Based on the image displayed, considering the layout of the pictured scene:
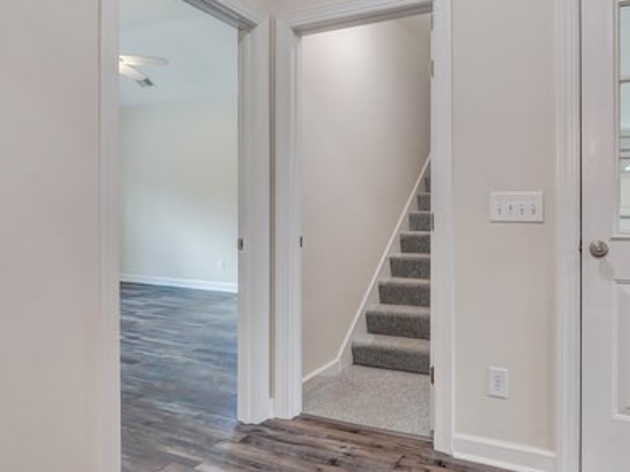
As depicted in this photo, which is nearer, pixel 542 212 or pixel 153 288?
pixel 542 212

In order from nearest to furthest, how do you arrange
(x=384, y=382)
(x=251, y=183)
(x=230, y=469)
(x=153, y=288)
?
(x=230, y=469) < (x=251, y=183) < (x=384, y=382) < (x=153, y=288)

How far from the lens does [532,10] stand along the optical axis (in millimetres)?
1892

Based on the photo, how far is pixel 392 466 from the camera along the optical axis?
2.07 meters

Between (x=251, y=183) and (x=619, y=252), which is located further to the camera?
(x=251, y=183)

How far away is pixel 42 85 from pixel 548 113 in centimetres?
189

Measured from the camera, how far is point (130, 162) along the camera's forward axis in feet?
24.9

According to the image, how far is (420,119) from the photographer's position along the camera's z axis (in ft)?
16.3

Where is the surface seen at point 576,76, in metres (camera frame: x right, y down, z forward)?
(1.09, -0.67, 1.82)

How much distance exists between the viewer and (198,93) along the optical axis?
6.74 m

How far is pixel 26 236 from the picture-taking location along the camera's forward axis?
1.52m

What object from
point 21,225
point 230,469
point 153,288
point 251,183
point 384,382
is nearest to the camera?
point 21,225

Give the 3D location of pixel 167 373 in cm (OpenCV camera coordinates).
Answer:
(-103, 97, 345)

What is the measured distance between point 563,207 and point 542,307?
1.43 ft

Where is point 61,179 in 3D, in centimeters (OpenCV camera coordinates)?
(-83, -19, 160)

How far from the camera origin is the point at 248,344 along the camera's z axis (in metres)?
2.52

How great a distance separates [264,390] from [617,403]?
1.68 metres

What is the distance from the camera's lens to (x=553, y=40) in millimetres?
1851

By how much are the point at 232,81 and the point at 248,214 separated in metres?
4.12

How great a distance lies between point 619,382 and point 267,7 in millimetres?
2476

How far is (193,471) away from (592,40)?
250cm

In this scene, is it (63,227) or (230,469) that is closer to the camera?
(63,227)

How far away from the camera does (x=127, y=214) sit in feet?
25.3
